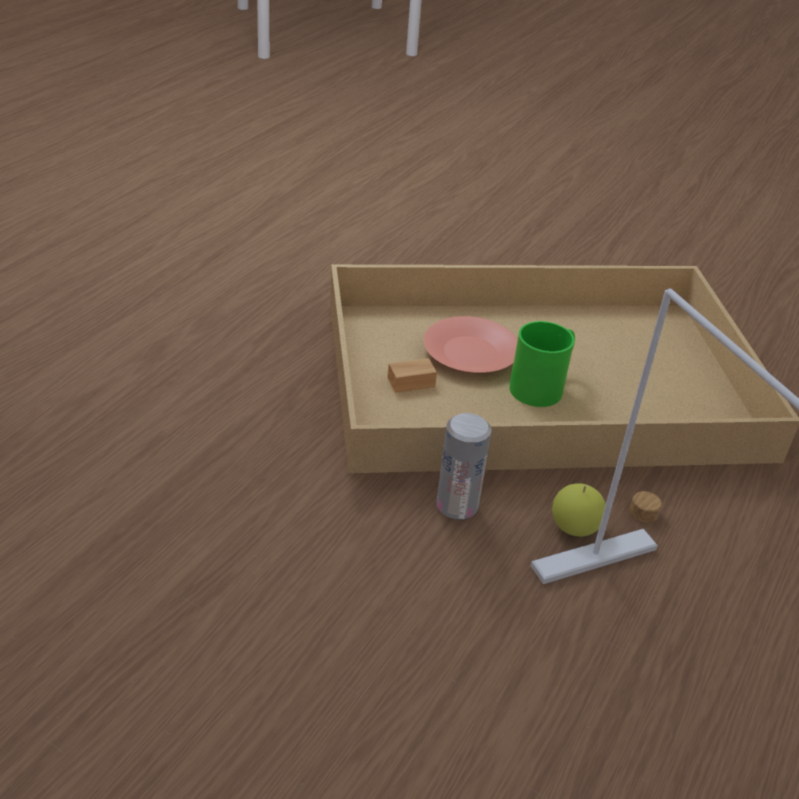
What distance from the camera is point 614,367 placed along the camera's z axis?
1.518 meters

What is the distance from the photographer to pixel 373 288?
1.585 metres

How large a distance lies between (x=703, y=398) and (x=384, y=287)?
0.517m

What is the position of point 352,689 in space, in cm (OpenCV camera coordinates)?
(-4.8, 30.0, 103.4)

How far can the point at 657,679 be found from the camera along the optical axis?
107.1cm

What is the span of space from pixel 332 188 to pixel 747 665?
1.204 m

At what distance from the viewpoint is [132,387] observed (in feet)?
4.592

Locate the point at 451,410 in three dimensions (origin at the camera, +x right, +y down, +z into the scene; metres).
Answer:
(0.073, 0.015, 1.407)

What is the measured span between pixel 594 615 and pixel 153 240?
1.017 m

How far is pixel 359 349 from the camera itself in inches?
59.36

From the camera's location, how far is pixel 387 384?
144.4 centimetres

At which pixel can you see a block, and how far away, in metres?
(411, 375), 1.420 metres

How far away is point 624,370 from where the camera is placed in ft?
4.971

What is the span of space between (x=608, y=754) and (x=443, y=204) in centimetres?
117.4

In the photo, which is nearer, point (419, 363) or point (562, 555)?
point (562, 555)

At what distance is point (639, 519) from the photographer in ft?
4.130

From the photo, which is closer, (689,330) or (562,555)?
(562,555)

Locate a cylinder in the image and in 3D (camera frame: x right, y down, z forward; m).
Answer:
[645, 506], at (0.308, 0.135, 1.250)

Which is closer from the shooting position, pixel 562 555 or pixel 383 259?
pixel 562 555
